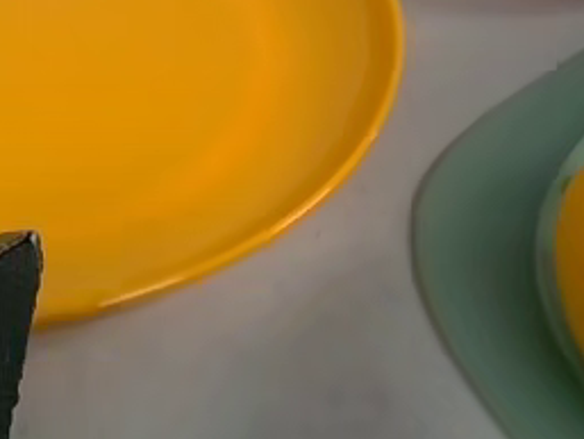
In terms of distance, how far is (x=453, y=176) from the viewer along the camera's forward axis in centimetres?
22.5

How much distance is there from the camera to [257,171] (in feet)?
0.710

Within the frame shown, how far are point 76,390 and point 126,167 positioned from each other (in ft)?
0.196

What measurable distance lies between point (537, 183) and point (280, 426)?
0.093 metres

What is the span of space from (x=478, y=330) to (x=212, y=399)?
0.196ft

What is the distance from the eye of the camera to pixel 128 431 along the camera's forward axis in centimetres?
17.7

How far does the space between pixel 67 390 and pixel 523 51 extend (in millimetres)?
162

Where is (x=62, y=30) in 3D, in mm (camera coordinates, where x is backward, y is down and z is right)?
(-247, -53, -64)

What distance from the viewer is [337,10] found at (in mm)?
251

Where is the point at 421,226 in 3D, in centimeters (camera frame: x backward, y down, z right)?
(-21.5, 0.1, 3.1)

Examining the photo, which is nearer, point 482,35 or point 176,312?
point 176,312

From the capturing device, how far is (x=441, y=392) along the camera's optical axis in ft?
0.619

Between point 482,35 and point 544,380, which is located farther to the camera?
point 482,35

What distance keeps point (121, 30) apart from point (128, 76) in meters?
0.019

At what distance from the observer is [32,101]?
23.0 centimetres

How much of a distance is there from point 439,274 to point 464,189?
0.027 meters

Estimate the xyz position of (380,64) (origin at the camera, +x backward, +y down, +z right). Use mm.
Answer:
(-230, -40, 23)

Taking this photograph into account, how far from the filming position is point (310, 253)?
208mm

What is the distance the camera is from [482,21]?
269mm

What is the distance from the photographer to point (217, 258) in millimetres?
184
